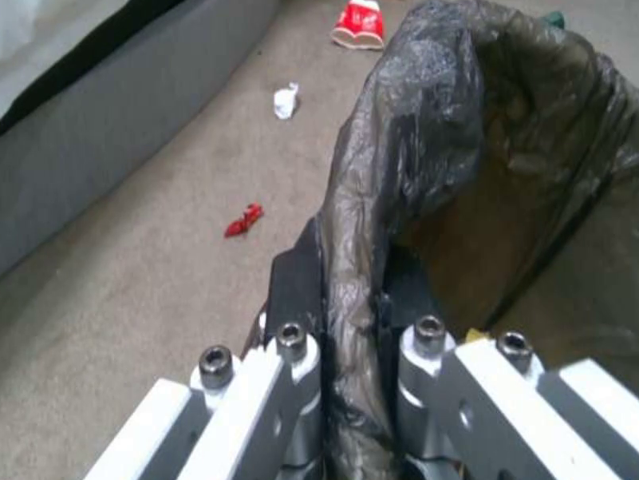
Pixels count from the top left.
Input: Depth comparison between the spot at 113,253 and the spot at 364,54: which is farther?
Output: The spot at 364,54.
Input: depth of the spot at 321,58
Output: 1.051 metres.
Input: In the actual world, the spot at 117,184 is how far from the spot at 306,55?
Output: 0.563 metres.
